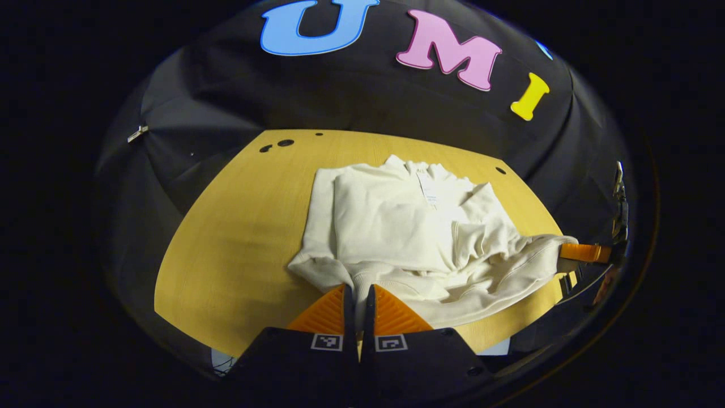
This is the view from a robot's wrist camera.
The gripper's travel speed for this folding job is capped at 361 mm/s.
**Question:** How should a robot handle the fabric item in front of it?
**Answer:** Pinch it gently by an edge and lift slowly so the cloth doesn't snag or stretch.

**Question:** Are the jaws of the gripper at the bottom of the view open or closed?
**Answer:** Nearly closed

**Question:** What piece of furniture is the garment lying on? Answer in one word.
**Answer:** Table

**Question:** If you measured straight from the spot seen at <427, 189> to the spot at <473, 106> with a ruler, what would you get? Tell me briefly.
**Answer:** Roughly 43 cm.

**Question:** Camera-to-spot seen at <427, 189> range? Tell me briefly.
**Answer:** About 41 cm.

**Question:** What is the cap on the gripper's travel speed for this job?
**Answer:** 361 mm/s

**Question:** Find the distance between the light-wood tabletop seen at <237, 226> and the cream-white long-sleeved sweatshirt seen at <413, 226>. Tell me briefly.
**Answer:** 31 cm or so.

